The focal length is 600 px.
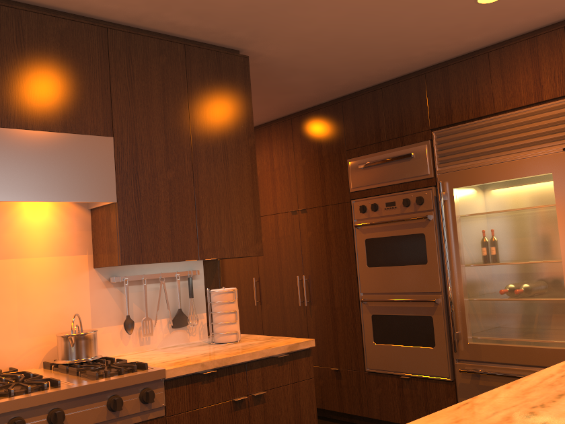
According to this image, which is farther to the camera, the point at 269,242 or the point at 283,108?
the point at 269,242

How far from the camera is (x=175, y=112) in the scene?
3.15 m

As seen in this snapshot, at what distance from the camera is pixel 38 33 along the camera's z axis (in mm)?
2710

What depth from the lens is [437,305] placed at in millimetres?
4028

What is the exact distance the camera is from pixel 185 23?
3.09 meters

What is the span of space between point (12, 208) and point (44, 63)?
2.29 ft

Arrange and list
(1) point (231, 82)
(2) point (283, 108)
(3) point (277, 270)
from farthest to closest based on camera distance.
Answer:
(3) point (277, 270), (2) point (283, 108), (1) point (231, 82)

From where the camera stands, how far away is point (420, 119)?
4140mm

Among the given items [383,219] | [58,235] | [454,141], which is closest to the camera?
[58,235]

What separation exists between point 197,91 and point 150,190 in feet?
2.09

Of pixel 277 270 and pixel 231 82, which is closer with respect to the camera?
pixel 231 82

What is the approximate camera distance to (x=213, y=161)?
129 inches

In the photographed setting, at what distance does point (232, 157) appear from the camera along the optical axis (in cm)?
337

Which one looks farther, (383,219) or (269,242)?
(269,242)

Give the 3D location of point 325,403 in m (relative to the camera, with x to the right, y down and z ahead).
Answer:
(0.35, 1.56, 4.84)

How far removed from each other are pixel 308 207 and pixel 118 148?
2.32 meters

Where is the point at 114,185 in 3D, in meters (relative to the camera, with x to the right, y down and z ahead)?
(-0.81, -0.13, 2.87)

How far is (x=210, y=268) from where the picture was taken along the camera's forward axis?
3700mm

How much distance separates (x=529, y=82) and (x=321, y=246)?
6.71 feet

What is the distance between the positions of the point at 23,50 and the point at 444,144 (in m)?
2.62

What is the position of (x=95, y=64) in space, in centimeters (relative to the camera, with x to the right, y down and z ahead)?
(-90, -71, 288)

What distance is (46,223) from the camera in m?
2.94

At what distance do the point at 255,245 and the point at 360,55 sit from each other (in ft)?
4.61
